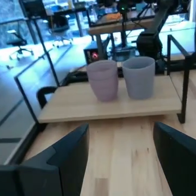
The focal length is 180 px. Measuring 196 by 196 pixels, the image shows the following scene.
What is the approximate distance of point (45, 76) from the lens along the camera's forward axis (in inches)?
126.17

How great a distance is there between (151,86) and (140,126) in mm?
114

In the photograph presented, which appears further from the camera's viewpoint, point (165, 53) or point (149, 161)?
point (165, 53)

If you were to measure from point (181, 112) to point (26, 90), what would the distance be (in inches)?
107.75

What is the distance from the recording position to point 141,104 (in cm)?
47.3

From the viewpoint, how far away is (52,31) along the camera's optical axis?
4323mm

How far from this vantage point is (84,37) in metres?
4.952

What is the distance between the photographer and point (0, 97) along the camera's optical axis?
2.767 m

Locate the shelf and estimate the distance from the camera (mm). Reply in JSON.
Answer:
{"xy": [108, 109], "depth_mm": 486}

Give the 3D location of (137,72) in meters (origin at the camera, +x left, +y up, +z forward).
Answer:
(-0.101, 0.065, 0.441)

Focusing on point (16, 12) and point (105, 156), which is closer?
point (105, 156)

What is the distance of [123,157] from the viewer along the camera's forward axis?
0.393 metres

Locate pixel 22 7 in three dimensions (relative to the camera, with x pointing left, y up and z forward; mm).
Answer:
(1561, 1868, 3706)

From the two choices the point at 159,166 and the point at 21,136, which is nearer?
the point at 159,166

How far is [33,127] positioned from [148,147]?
0.329 metres

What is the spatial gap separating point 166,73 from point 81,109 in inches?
14.72

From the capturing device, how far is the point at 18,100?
255.2 cm

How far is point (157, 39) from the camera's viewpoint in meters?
0.641
